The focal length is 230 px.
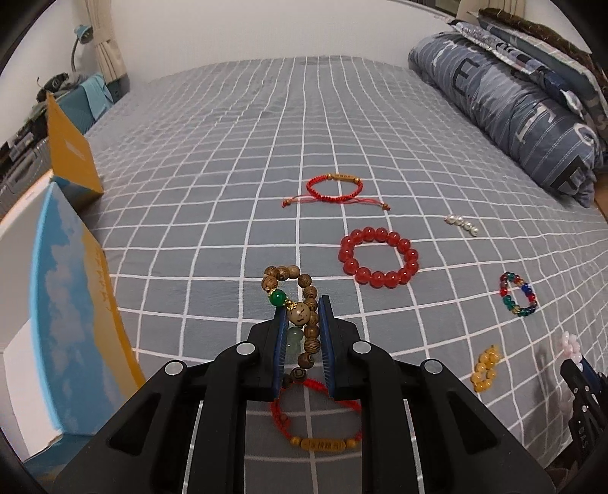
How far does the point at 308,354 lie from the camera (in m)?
0.104

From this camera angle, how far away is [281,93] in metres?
0.568

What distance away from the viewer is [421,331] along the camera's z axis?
0.546 ft

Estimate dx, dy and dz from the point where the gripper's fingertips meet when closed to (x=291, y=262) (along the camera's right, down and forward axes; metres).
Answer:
(-0.009, -0.024, 0.077)

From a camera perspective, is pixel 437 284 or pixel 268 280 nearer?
pixel 268 280

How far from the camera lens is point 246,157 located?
0.333 metres

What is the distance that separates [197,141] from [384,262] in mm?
400

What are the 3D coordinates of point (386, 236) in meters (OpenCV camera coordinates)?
(0.084, -0.013, 0.223)

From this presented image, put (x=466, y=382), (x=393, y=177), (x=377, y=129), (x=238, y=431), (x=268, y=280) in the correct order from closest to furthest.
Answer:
(x=238, y=431) < (x=268, y=280) < (x=466, y=382) < (x=393, y=177) < (x=377, y=129)

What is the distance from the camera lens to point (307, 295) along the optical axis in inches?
4.79

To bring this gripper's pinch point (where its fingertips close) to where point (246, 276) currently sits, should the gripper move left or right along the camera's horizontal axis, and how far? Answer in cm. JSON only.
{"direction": "left", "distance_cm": 4.8}

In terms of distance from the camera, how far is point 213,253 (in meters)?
0.213

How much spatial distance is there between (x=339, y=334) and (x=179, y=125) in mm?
601

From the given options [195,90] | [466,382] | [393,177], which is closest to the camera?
[466,382]

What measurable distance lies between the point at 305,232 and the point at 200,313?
0.125 meters

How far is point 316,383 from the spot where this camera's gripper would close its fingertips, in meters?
0.061

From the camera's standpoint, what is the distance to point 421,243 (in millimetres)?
222

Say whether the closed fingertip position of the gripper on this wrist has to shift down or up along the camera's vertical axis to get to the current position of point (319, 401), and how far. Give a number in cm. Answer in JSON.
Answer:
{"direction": "down", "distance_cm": 7.1}

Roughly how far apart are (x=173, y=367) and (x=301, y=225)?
0.191 metres

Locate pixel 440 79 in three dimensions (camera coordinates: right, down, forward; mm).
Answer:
(523, -643, 593)

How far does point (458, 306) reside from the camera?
0.178m

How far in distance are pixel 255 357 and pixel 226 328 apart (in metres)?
0.111

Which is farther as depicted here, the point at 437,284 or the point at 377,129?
the point at 377,129

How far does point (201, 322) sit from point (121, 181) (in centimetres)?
33.5

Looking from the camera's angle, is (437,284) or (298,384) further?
(437,284)

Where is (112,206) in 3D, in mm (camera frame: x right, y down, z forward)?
(-290, -65, 265)

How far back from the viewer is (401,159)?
34.0 cm
